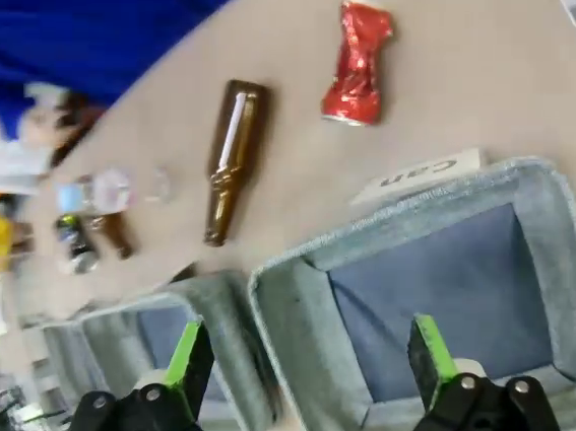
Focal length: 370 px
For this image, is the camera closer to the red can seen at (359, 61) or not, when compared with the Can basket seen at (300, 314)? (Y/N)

Y.

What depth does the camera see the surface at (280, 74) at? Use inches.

16.2 in.

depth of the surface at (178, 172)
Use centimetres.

51.7 cm.

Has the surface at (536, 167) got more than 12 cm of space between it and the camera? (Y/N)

Y.

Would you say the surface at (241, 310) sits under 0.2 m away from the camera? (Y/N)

N.

